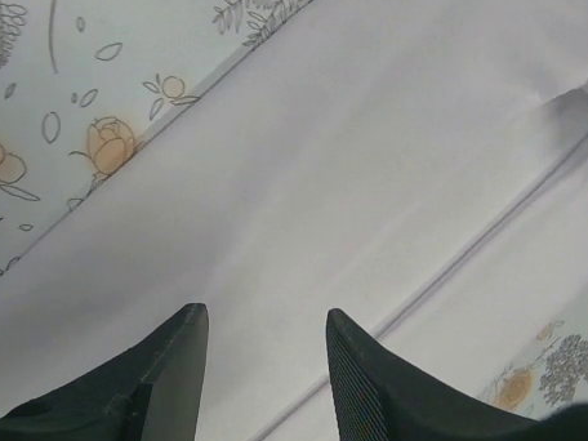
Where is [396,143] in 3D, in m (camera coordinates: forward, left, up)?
(0.227, -0.045, 0.033)

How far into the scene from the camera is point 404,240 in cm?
24.4

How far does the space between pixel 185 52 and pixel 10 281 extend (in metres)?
0.098

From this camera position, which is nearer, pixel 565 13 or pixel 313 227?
pixel 313 227

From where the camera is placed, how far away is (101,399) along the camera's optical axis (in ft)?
0.248

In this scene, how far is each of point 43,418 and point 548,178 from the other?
281mm

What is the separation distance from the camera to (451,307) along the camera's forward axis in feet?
0.897

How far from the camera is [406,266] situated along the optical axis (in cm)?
25.0

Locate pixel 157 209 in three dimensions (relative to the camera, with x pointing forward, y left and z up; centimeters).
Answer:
(18.4, 5.0, 0.4)

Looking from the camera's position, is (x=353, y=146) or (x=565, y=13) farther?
(x=565, y=13)

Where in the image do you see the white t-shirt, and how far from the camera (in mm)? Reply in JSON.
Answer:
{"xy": [381, 176], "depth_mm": 228}

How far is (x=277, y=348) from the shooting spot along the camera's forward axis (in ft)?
0.744

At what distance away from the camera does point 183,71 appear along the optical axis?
17.6 cm

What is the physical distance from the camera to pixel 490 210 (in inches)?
10.50

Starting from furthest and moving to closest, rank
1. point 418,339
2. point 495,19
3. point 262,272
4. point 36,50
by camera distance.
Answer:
point 418,339 > point 495,19 > point 262,272 > point 36,50

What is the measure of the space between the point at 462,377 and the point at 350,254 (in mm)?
123

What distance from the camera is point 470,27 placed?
229 millimetres
